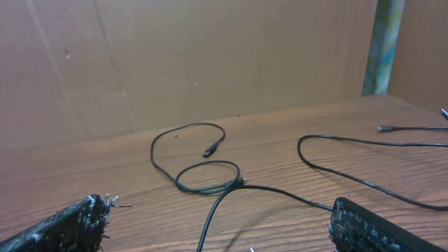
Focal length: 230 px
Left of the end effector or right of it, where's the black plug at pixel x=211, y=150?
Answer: left
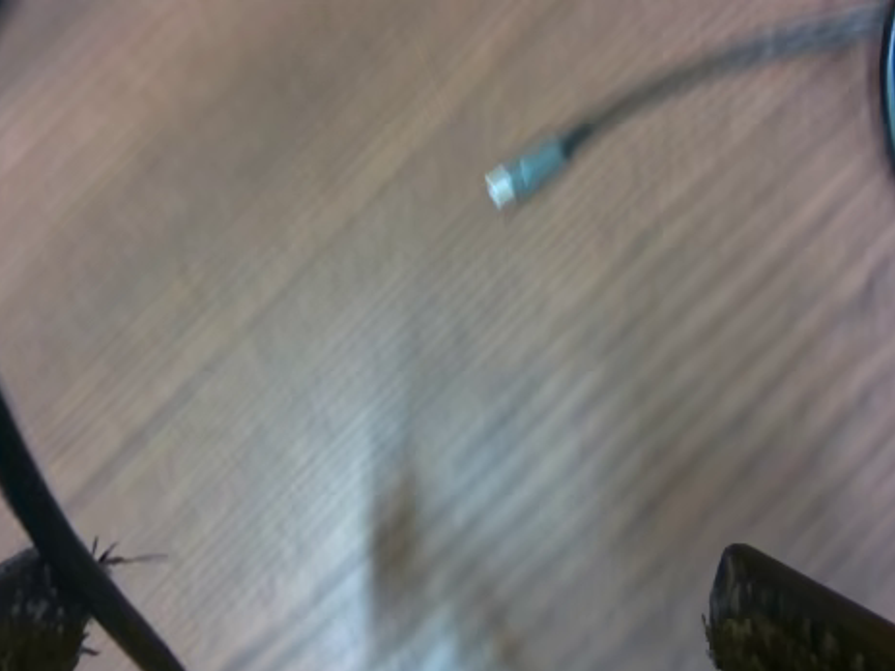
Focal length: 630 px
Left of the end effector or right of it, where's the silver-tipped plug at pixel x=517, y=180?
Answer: right
